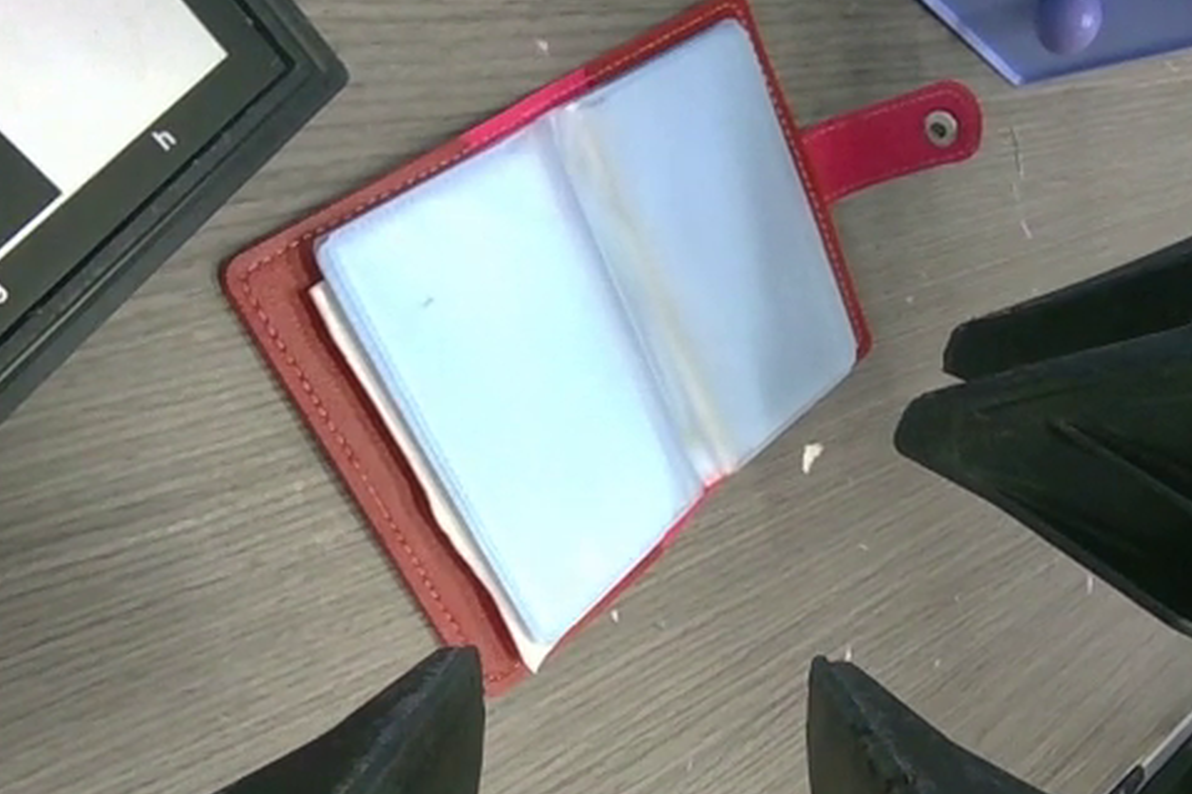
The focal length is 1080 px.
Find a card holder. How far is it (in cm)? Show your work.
Pixel: (561, 319)
Edge pixels: (537, 95), (759, 450)
Size in pixels = sqrt((759 - 537)^2 + (450 - 95)^2) = 419 px
Actual size ≈ 9.9 cm
Depth = focal length * actual size / size in pixels = 1080 * 9.9 / 419 = 25.5 cm
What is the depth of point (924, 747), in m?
0.104
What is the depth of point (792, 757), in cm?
31.3
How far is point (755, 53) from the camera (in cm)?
27.6
